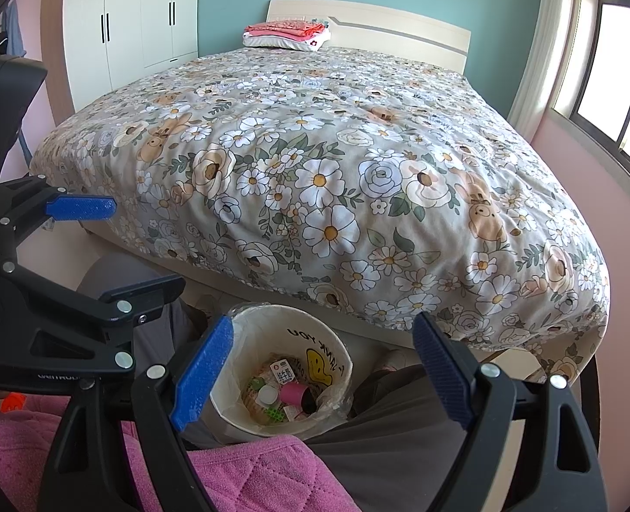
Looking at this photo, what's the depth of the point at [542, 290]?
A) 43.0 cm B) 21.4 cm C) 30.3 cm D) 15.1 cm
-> C
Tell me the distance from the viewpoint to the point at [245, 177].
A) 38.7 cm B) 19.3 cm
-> A
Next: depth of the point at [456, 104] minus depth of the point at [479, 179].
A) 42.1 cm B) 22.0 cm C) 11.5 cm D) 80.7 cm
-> A
